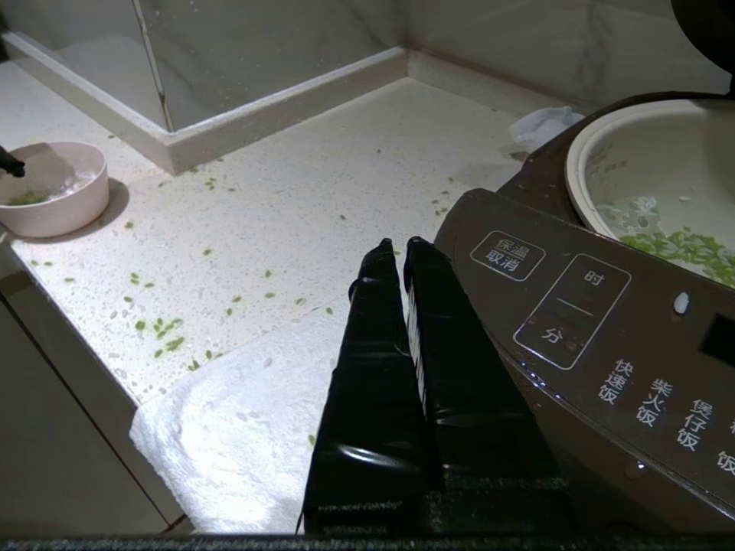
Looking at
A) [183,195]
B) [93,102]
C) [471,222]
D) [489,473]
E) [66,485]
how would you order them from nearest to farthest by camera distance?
[489,473]
[471,222]
[183,195]
[93,102]
[66,485]

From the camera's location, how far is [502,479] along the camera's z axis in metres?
0.069

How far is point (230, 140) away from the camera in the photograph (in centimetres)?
59.5

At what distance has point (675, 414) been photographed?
14.7 centimetres

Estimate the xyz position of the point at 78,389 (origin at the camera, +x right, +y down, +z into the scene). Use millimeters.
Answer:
(-379, 151, 653)

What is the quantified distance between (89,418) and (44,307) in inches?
8.84

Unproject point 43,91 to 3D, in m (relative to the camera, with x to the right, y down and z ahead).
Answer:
(-0.462, -0.263, 0.711)

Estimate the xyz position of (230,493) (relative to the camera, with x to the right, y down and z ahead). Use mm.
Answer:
(-82, 133, 302)

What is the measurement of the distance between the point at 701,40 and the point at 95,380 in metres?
0.738

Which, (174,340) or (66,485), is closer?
(174,340)

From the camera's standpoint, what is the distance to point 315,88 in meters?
0.657

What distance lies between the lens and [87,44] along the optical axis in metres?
0.588

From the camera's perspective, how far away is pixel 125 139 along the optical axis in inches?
24.04

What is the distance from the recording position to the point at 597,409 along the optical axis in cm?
15.1

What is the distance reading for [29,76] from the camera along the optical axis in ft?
2.451

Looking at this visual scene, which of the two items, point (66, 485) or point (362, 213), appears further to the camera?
point (66, 485)

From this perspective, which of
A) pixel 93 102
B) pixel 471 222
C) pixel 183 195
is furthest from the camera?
pixel 93 102

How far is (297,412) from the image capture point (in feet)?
1.131

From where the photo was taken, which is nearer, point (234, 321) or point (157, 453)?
point (157, 453)

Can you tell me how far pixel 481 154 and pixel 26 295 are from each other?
21.15 inches

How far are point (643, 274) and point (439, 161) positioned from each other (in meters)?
0.443

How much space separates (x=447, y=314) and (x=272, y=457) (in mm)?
256

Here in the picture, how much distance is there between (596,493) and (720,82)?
55.6 centimetres
